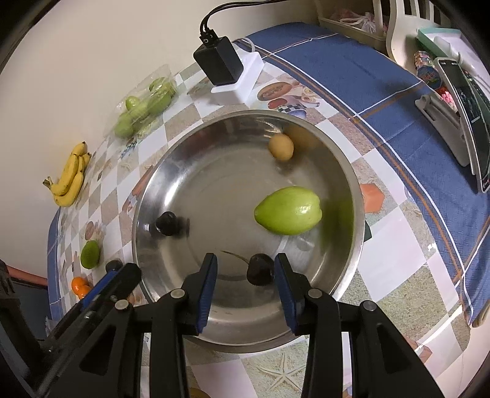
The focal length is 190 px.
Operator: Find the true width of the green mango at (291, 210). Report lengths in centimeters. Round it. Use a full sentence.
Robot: A gripper closing on the green mango at (291, 210) needs an opening of about 4 centimeters.
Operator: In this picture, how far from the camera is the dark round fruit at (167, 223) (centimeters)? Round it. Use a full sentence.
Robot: Along the camera's viewing axis, the dark round fruit at (167, 223) is 19 centimeters out.
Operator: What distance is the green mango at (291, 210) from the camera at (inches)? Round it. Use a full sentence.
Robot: The camera sees the green mango at (291, 210) at a depth of 5 inches.
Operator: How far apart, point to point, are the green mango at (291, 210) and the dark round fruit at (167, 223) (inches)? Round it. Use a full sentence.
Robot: The real-world distance between the green mango at (291, 210) and the dark round fruit at (167, 223) is approximately 5 inches.
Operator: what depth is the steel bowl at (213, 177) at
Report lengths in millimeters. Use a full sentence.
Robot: Along the camera's viewing axis, the steel bowl at (213, 177) is 207 millimeters out.
